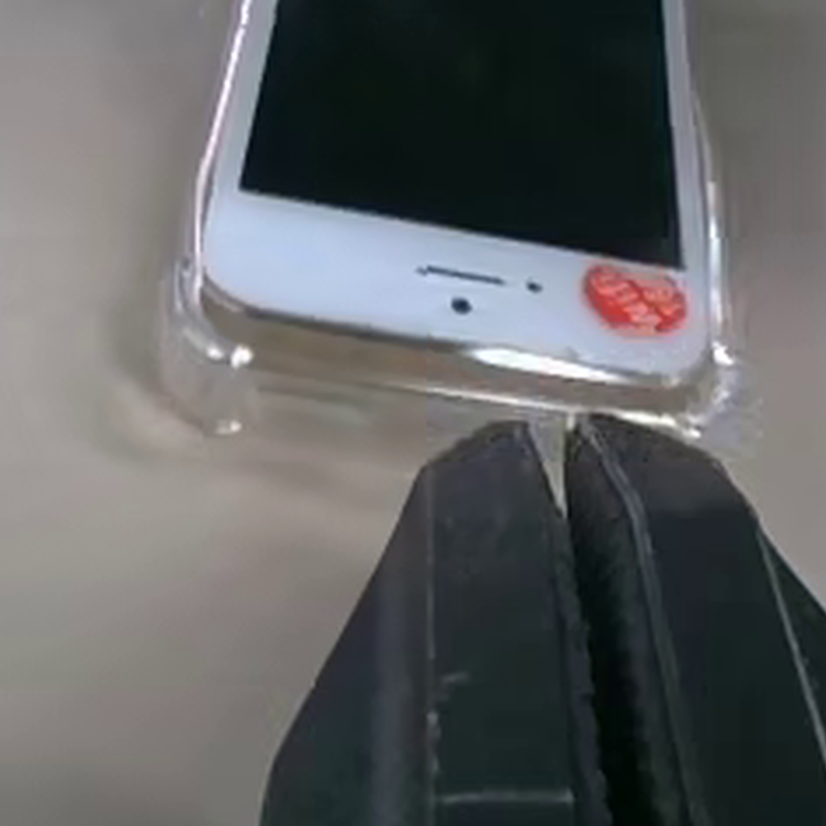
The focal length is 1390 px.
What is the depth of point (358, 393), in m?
0.13
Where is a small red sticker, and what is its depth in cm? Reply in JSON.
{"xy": [635, 299], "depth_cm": 13.9}
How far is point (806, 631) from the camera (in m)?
0.07
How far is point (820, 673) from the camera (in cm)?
6.6
